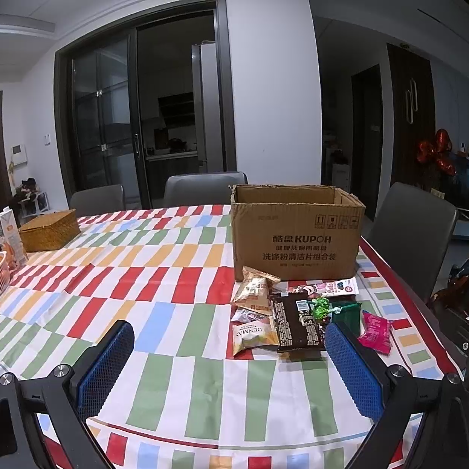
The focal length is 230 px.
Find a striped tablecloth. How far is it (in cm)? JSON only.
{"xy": [164, 338], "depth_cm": 31.5}
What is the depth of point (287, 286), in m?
0.408
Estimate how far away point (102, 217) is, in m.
0.875
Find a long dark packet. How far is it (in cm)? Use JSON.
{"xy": [298, 324], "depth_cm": 28.6}
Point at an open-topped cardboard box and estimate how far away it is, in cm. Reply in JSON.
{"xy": [295, 237], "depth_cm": 37.4}
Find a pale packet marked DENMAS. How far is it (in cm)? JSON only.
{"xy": [254, 335], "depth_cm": 28.0}
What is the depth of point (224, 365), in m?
0.273
